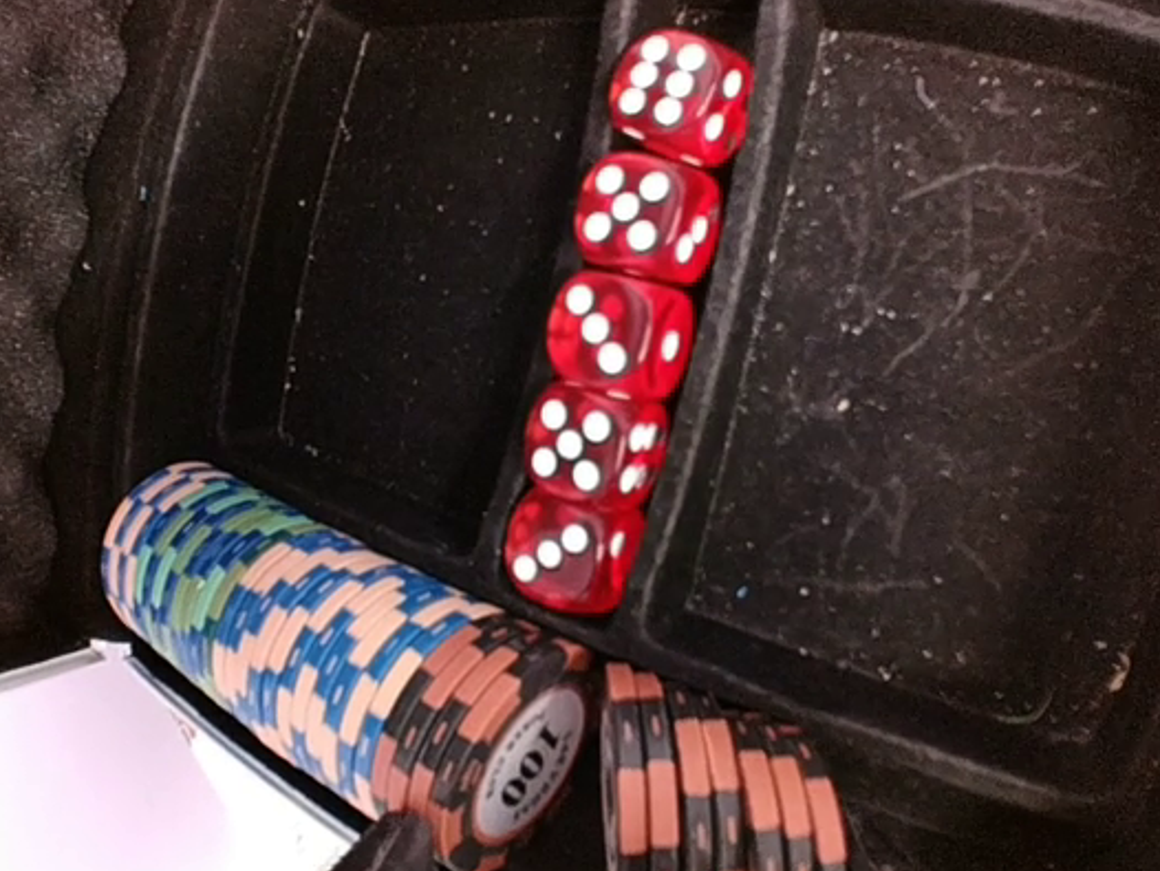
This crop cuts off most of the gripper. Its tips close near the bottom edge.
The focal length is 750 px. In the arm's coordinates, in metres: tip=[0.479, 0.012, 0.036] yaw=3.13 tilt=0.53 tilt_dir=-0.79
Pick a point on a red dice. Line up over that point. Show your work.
Red dice: at (682, 89)
Spot straight below the gripper: (626, 846)
Offset right in the image ≈ 0.004 m
Offset up in the image ≈ 0.103 m
Image right, in the arm's axes = (cos(yaw), sin(yaw)) = (cos(3.13), sin(3.13)) = (-1.000, 0.012)
Image up, in the arm's axes = (-sin(yaw), cos(yaw)) = (-0.012, -1.000)
Move = offset right × image right + offset up × image up = 0.004 × (-1.000, 0.012) + 0.103 × (-0.012, -1.000) = (-0.005, -0.103) m
New position = tip + move = (0.479, 0.012) + (-0.005, -0.103) = (0.474, -0.091) m
Distance to move = √((-0.005)² + (-0.103)²) = 0.103 m
Already lined up (within 0.02 m)? 0.103 ≥ 0.02, so no
